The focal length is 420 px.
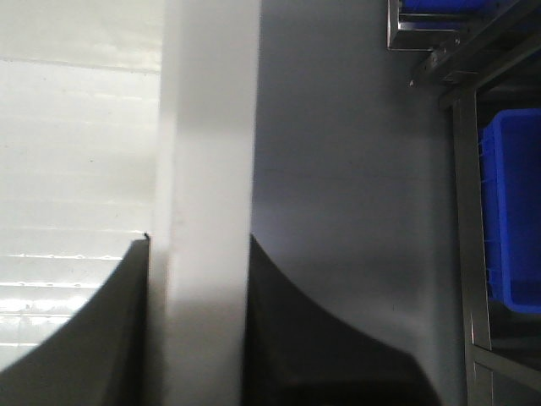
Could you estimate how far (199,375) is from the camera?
0.087 meters

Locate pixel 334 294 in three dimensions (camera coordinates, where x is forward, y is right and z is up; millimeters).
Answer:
(1009, 156, -255)

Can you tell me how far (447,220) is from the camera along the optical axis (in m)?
1.036

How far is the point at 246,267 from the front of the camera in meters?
0.091

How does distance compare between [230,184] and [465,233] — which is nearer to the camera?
[230,184]

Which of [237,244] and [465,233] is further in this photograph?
[465,233]

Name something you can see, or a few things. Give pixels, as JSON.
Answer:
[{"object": "blue bin", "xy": [511, 212]}]

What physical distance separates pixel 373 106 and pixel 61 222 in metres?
0.870

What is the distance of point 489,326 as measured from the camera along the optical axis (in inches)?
38.09

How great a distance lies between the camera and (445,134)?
1107mm

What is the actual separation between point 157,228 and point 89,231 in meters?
0.205

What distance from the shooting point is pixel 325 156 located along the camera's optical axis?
3.283 ft

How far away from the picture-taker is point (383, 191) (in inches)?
39.54

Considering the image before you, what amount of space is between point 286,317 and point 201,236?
0.083ft

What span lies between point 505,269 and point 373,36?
613 millimetres

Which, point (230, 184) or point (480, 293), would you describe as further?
point (480, 293)

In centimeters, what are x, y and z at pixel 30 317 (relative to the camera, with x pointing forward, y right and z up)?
(27.1, -15.3, -8.3)

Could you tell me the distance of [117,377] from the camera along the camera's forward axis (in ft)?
0.200
